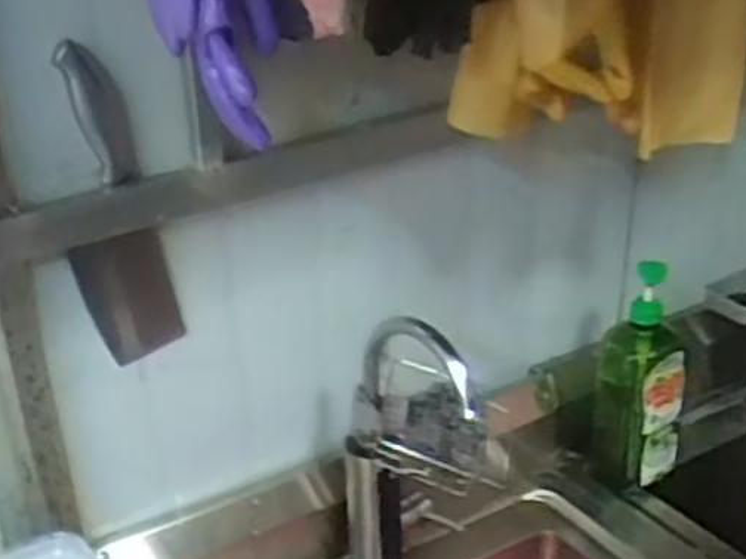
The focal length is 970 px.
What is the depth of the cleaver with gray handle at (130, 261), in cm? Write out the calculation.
Edge pixels: (60, 39), (146, 355)
True size ~ 28.4 cm
Apparent size = sqrt((146 - 60)**2 + (355 - 39)**2) = 327 px
Depth = focal length * true size / apparent size = 970 * 28.4 / 327 = 84.2 cm
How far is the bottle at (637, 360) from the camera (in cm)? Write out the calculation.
Edge pixels: (649, 259), (631, 487)
True size ~ 26.9 cm
Apparent size = sqrt((649 - 631)**2 + (487 - 259)**2) = 229 px
Depth = focal length * true size / apparent size = 970 * 26.9 / 229 = 113.9 cm
